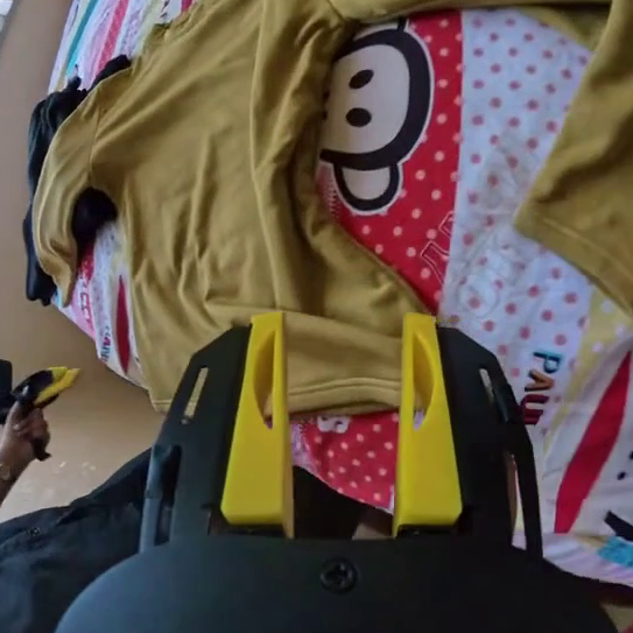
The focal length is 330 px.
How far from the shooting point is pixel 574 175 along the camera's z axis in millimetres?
163

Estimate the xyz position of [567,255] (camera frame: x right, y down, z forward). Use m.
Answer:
(0.169, -0.042, 0.179)

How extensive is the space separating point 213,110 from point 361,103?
19.2 cm

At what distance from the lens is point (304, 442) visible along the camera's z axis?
1.015 ft

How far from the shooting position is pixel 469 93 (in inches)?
7.90

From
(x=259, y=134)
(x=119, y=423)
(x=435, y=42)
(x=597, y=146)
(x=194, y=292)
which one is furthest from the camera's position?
(x=119, y=423)

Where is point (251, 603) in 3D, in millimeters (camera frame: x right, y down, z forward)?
(-11, 46, 40)

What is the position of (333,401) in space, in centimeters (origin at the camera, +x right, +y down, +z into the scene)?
(1.5, 7.5, 28.0)

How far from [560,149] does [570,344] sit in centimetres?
13.7

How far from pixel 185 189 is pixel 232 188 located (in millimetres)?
89

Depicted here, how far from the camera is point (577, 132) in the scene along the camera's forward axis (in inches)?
6.10

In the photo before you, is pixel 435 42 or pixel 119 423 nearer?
pixel 435 42

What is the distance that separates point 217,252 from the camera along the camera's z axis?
0.354 m

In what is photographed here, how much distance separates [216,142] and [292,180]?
0.136 m

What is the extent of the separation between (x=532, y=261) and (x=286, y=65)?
0.280 meters

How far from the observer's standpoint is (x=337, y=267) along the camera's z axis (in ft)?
0.875

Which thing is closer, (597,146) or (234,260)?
(597,146)

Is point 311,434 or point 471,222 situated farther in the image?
point 311,434

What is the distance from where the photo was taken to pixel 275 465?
68mm

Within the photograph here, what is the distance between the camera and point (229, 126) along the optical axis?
32.5 centimetres

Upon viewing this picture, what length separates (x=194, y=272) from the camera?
387mm

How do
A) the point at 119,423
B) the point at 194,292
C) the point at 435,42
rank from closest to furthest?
the point at 435,42
the point at 194,292
the point at 119,423

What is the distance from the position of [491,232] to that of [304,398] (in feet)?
0.690
